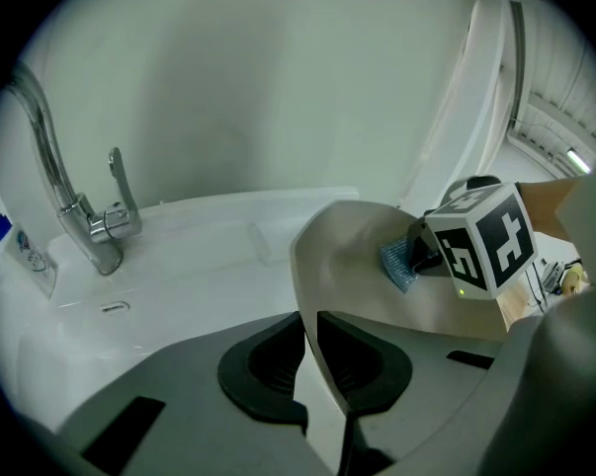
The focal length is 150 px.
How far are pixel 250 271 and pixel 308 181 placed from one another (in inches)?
12.06

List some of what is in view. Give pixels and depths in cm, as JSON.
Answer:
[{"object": "scrubber", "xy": [395, 265], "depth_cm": 21.1}]

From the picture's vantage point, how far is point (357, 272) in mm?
193

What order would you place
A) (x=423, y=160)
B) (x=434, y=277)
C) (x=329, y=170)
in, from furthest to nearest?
(x=423, y=160), (x=329, y=170), (x=434, y=277)

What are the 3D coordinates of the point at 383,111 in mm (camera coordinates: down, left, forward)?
(-403, -264, 343)

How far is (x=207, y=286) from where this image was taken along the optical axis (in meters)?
0.178

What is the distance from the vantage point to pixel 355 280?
184 millimetres

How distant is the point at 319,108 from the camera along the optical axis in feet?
0.946

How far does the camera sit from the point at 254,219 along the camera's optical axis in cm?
25.8

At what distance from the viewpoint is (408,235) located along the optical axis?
190 millimetres

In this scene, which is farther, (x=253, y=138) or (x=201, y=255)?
(x=253, y=138)

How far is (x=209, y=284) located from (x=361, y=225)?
227 mm

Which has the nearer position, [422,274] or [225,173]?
[422,274]

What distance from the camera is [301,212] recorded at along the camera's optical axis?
0.991 feet

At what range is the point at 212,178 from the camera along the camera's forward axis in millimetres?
302

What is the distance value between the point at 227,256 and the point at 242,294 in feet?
0.205

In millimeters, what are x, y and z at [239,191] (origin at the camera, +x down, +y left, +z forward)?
(-116, 144, 349)

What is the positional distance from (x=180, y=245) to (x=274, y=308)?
0.542ft
